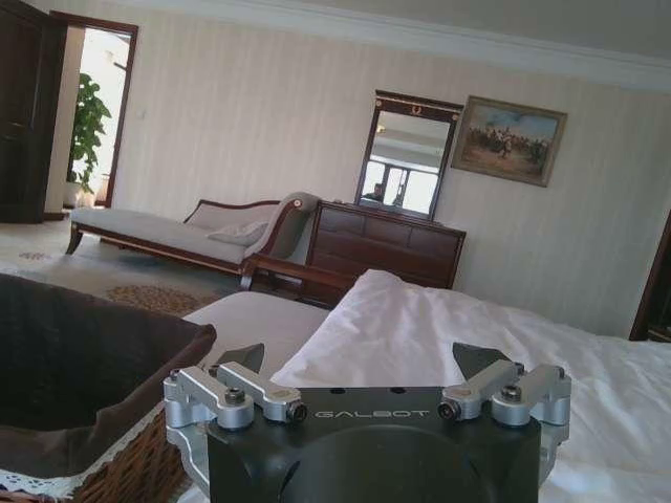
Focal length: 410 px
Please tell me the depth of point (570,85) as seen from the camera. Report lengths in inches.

130.9

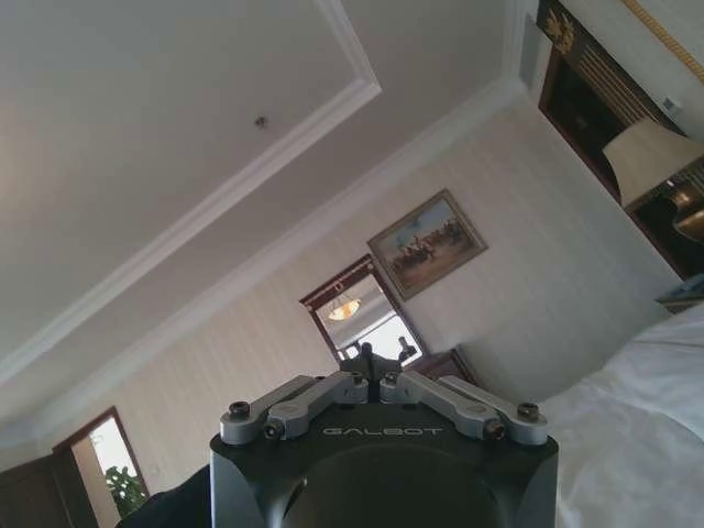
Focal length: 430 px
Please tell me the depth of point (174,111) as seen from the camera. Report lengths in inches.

87.5

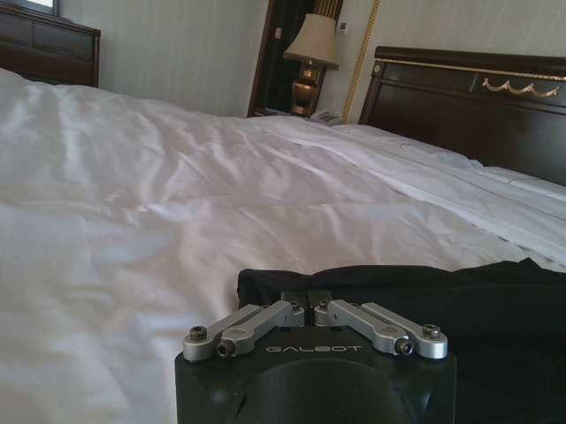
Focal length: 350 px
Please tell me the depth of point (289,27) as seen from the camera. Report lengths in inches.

141.4

